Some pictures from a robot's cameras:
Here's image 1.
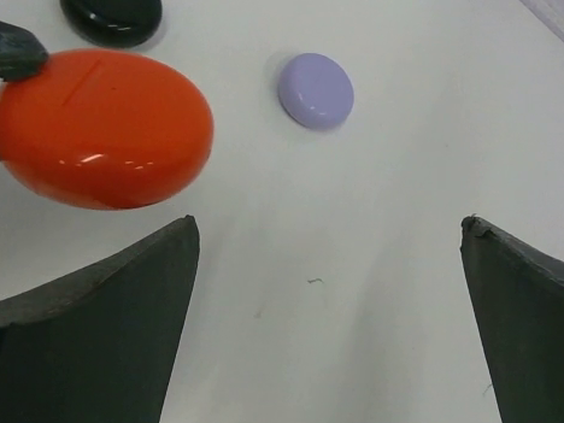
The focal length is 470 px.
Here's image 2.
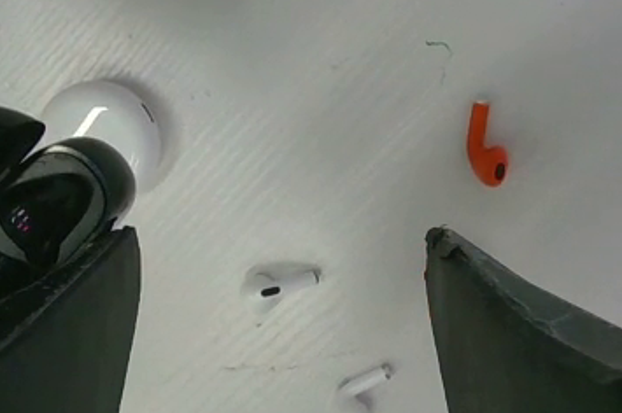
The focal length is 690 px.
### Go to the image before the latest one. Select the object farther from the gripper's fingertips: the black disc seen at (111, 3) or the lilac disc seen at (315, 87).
the black disc

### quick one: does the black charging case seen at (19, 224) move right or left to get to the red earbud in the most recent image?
right

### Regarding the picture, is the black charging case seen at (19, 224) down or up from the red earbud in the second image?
down

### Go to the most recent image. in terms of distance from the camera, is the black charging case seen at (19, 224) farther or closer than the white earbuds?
closer

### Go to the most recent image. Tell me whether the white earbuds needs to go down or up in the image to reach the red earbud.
up

